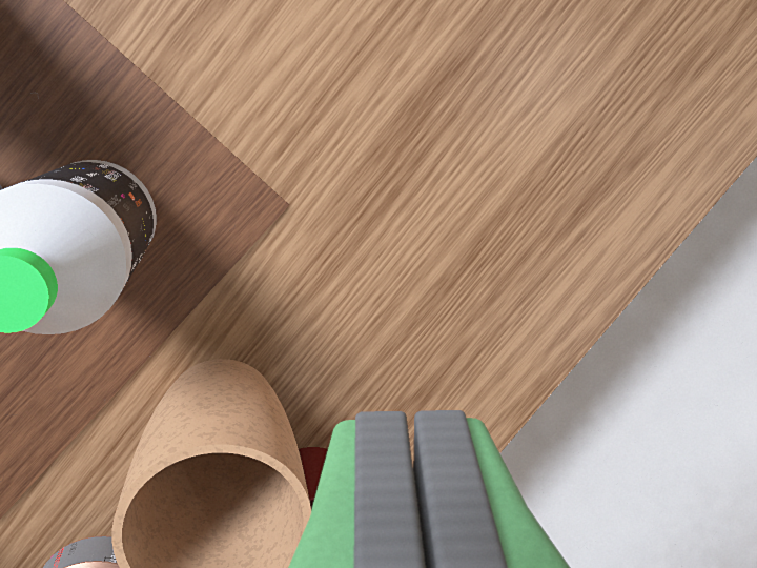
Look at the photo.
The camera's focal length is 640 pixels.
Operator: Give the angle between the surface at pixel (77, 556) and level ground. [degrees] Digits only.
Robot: 90
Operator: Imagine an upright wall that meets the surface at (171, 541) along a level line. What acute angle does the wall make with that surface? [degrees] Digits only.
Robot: 2
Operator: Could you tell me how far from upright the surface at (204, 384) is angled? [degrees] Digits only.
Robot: 5
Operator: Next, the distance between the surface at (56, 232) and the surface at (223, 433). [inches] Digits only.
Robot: 4.9
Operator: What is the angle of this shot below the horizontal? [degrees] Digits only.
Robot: 70
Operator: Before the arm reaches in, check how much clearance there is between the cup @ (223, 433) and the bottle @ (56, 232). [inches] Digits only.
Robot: 2.8
